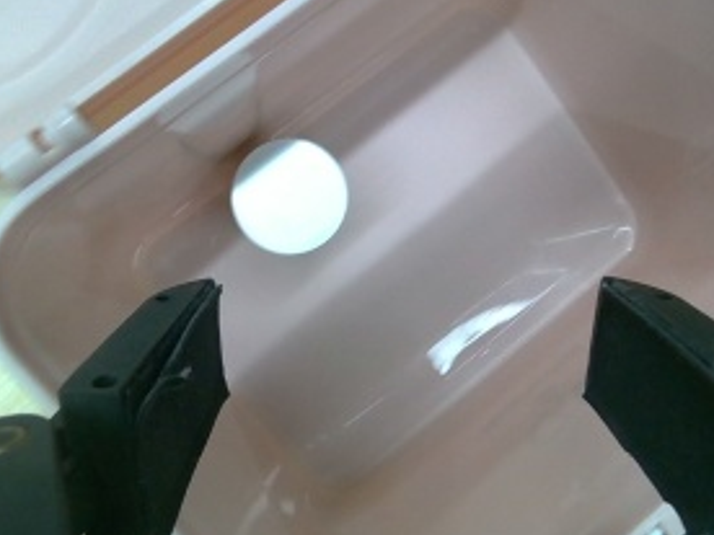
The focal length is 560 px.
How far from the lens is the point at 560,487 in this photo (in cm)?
17.6

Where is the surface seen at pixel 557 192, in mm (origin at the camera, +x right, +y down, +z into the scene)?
(96, -36, 271)

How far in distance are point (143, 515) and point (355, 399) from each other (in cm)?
19.4

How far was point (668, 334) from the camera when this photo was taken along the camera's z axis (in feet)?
0.261

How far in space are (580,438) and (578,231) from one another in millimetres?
117

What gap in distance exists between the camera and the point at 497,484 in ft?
0.647

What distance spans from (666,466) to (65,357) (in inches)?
5.04

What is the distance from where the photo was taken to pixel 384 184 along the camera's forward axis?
0.842 ft

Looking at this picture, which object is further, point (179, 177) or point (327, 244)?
point (327, 244)

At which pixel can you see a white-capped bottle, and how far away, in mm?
[288, 195], 195 mm

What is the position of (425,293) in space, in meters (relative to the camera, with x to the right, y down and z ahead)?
(0.032, 0.012, 0.262)

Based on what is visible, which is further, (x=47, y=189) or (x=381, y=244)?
(x=381, y=244)

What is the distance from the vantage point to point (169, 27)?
0.126 meters

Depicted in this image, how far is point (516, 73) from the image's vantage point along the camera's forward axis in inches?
10.43

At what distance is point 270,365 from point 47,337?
0.126 m

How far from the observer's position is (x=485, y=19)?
0.261 m

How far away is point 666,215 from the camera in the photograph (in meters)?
0.258

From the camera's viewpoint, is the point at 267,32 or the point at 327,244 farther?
the point at 327,244
